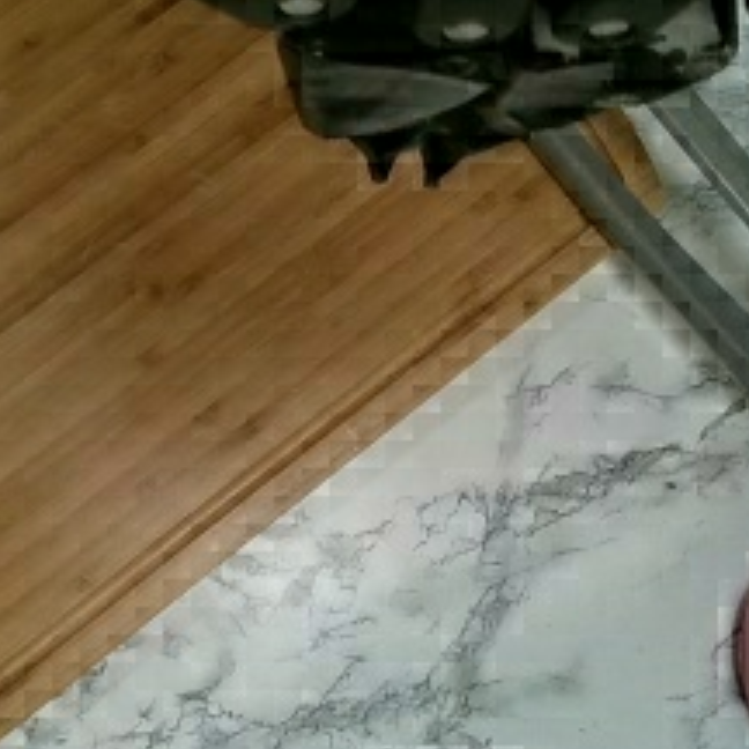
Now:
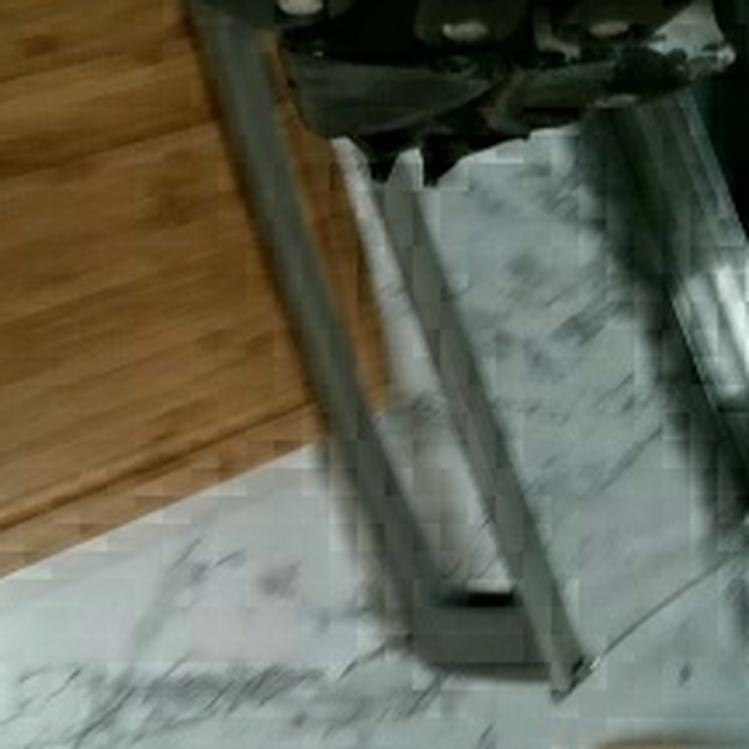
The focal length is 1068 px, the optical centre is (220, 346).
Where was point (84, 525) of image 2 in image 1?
[422, 387]
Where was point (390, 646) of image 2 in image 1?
[734, 408]
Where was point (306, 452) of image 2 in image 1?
[602, 266]
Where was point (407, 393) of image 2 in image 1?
[681, 188]
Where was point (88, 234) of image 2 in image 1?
[350, 147]
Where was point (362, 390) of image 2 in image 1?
[634, 192]
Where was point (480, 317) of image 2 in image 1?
[733, 84]
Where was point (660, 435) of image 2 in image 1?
out of view
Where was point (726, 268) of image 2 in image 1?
out of view
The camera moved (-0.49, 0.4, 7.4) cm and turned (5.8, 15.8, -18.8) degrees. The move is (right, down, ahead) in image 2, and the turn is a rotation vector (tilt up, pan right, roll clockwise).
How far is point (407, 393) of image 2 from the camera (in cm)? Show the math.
Same point in image 1: (681, 188)
Lens distortion: small
With the camera's turn undone = (681, 188) rotated by (-5.8, -15.8, 18.8) degrees = (372, 402)
Parallax in x = 372 - 407 = -35 px
Pixels from centre = 372 - 220 = 152 px
Depth = (focal length × move right - pixels from centre × move ahead) / parallax = (1068 × (-0.49) - 152 × 7.4) / (-35) = (-523.32 - 1124.8) / (-35) = -1648.12 / (-35) = 47.1 cm
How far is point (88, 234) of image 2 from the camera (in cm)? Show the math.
Same point in image 1: (350, 147)
Lens distortion: small
With the camera's turn undone = (350, 147) rotated by (-5.8, -15.8, 18.8) degrees = (98, 260)
Parallax in y = 260 - 234 = 26 px
Pixels from centre = 260 - 346 = -86 px
Depth = (focal length × move down - pixels from centre × move ahead) / parallax = (1068 × 0.4 - (-86) × 7.4) / 26 = (427.2 - (-636.4)) / 26 = 1063.6 / 26 = 40.9 cm
